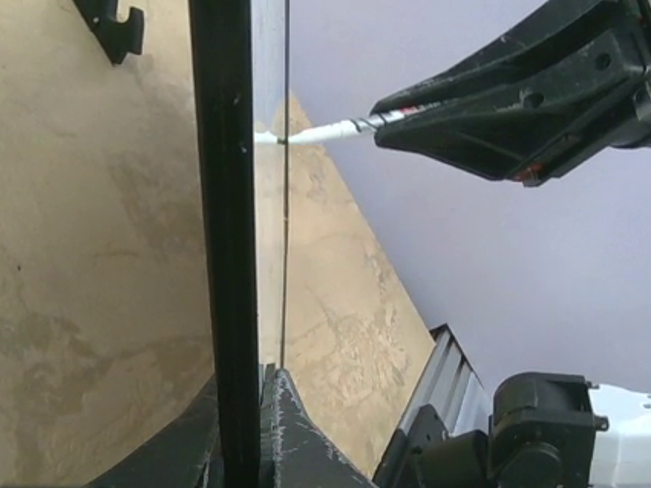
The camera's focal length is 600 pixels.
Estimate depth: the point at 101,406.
27.8 centimeters
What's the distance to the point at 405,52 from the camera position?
71.6 centimeters
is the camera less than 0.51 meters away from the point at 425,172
No
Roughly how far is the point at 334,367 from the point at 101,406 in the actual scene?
24.4 centimeters
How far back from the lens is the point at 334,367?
49.2 centimeters
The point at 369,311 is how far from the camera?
60.8 centimeters
